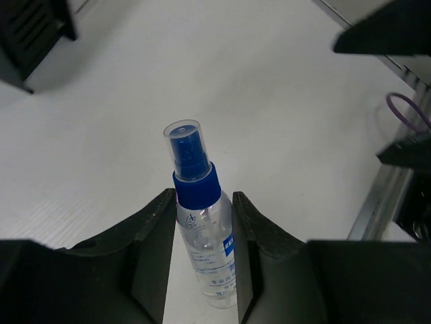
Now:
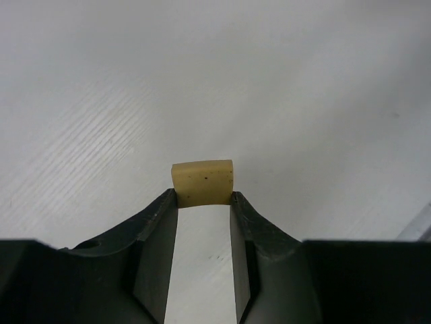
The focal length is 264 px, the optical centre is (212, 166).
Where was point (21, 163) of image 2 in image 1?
hidden
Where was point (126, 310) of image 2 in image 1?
on the gripper
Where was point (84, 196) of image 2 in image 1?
hidden
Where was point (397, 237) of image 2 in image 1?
hidden
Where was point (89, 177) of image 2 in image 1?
hidden
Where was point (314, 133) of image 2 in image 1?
hidden
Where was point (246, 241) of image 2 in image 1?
on the gripper
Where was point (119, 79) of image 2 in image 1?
[101, 191]
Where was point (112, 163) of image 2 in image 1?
hidden
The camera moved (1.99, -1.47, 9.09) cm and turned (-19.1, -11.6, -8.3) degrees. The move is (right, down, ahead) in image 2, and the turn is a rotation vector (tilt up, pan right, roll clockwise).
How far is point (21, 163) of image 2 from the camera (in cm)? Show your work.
Match in image 1: hidden, so can't triangulate
Depth ≈ 23.1 cm
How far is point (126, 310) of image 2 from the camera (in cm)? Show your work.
Match in image 1: it moves with the camera, so can't triangulate
Depth ≈ 7.1 cm
